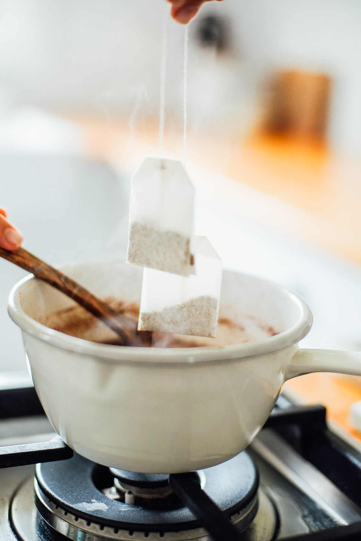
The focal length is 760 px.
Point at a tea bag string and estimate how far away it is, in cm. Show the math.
Pixel: (162, 84)
Endpoints: (161, 159), (165, 5)
Apparent size = √((165 − 161)² + (159 − 5)²) = 154 px
Real size ≈ 8.9 cm
Depth = focal length × real size ÷ apparent size = 760 × 8.9 ÷ 154 = 43.9 cm
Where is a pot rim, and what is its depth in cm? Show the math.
Pixel: (161, 353)
Endpoints: (10, 316), (300, 340)
Apparent size = √((300 − 10)² + (340 − 316)²) = 291 px
Real size ≈ 15.1 cm
Depth = focal length × real size ÷ apparent size = 760 × 15.1 ÷ 291 = 39.4 cm
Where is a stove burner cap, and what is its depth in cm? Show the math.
Pixel: (115, 516)
Endpoints: (36, 500), (255, 495)
Apparent size = √((255 − 36)² + (500 − 495)²) = 219 px
Real size ≈ 13.2 cm
Depth = focal length × real size ÷ apparent size = 760 × 13.2 ÷ 219 = 45.8 cm
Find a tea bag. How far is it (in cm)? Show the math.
Pixel: (161, 217)
Endpoints: (160, 159), (163, 270)
Apparent size = √((163 − 160)² + (270 − 159)²) = 111 px
Real size ≈ 6.4 cm
Depth = focal length × real size ÷ apparent size = 760 × 6.4 ÷ 111 = 43.8 cm
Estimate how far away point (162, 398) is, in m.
0.397
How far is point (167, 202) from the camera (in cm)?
43.1
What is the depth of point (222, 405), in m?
0.410
